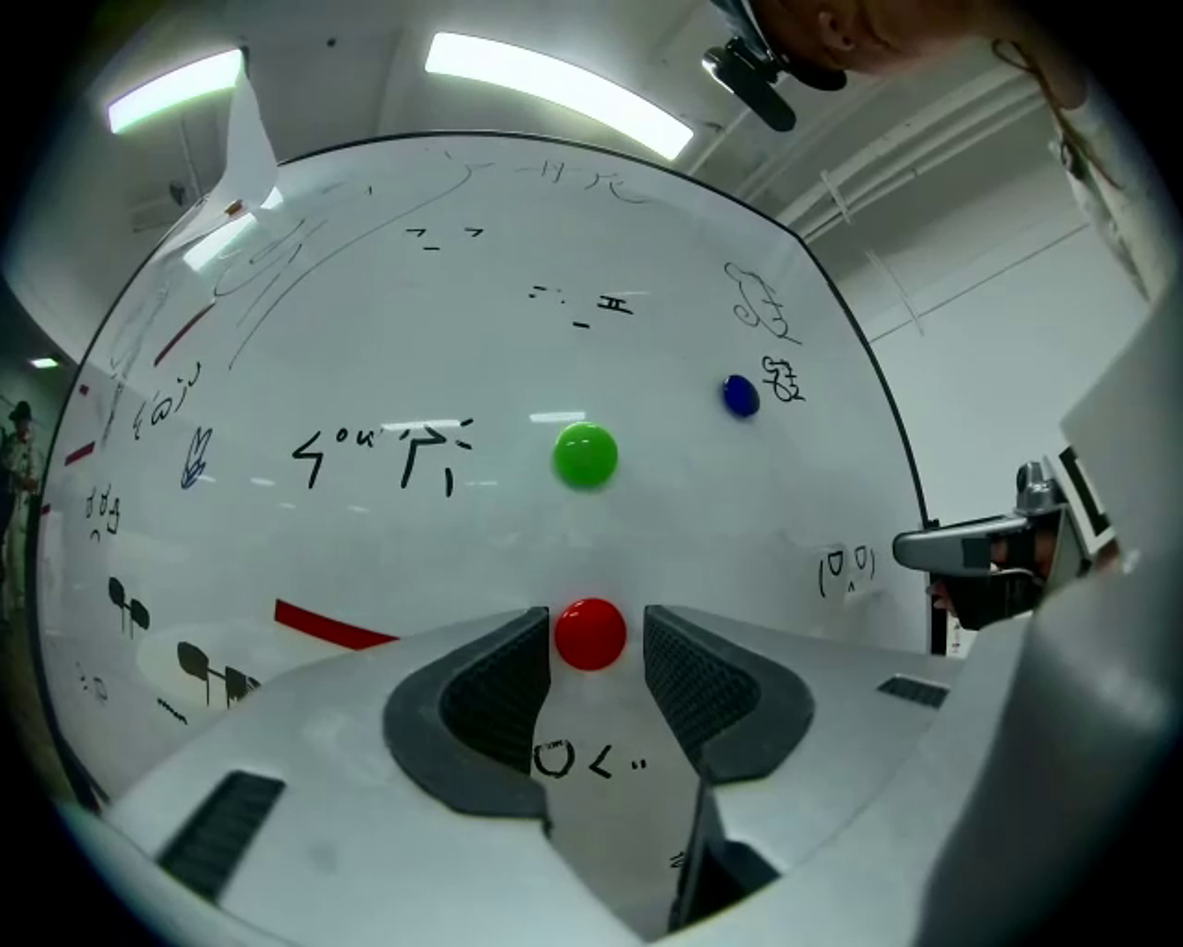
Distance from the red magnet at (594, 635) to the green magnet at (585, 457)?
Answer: 7.7 cm
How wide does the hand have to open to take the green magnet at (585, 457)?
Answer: 3.1 cm
